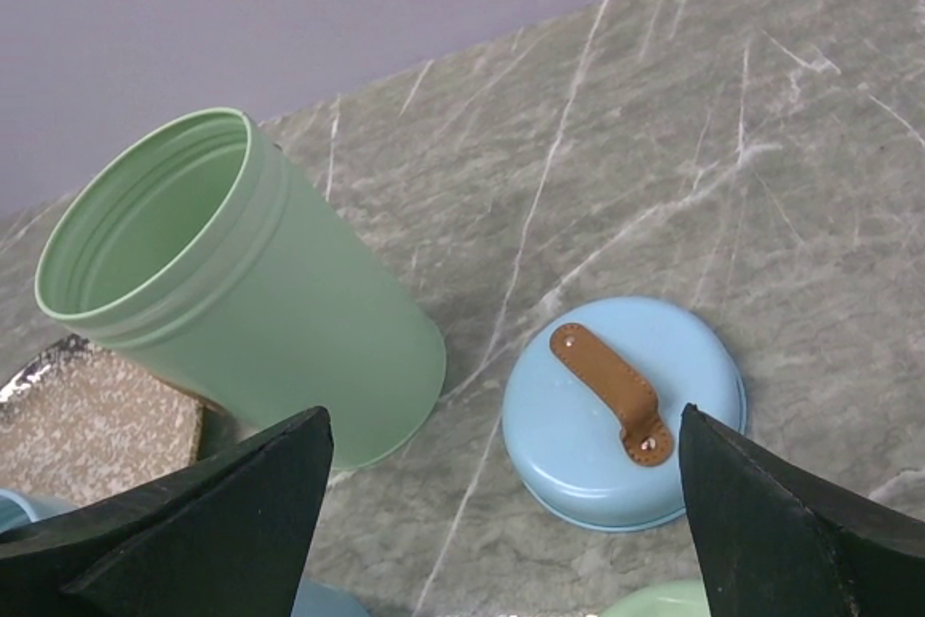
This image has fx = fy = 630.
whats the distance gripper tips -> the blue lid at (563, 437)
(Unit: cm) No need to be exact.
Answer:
13 cm.
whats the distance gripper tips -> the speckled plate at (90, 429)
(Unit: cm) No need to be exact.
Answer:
41 cm.
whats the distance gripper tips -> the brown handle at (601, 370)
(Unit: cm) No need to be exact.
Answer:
12 cm.
